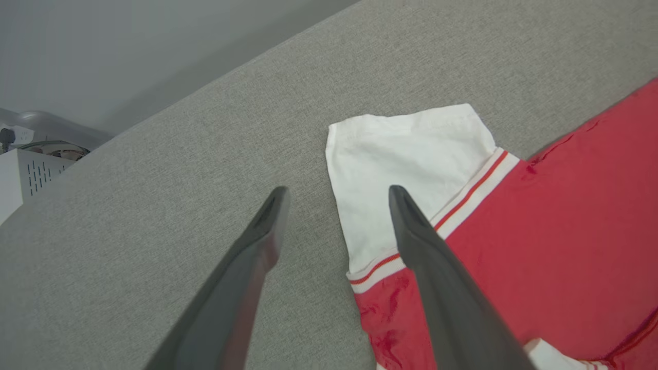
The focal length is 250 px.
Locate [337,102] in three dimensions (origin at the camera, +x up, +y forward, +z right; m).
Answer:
(0.066, 0.223, 0.008)

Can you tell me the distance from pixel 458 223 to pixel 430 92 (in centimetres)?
11.5

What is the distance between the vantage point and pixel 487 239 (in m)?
0.195

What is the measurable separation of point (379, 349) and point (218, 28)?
1.575ft

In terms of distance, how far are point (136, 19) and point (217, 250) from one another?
1.155 feet

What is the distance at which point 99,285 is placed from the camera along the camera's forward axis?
0.204 m

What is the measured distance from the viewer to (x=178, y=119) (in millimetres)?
235

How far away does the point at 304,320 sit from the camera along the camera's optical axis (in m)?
0.190

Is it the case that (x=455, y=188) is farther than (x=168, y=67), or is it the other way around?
(x=168, y=67)

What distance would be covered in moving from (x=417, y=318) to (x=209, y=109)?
24.9 cm

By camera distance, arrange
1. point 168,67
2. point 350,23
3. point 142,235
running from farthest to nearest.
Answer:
point 168,67, point 350,23, point 142,235

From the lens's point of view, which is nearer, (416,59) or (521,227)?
(521,227)

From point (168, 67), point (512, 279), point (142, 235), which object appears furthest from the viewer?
point (168, 67)

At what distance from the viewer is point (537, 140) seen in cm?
20.8

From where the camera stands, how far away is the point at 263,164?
0.214m

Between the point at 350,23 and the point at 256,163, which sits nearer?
the point at 256,163

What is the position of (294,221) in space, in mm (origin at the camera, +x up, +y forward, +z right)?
(-37, 203, -28)

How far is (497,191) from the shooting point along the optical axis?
200 mm

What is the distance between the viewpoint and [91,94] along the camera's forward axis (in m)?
0.402

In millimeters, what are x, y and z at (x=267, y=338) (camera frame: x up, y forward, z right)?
(-125, 189, -47)

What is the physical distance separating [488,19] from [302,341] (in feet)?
1.097

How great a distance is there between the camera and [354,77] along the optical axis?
229 mm

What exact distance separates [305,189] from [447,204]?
114 mm
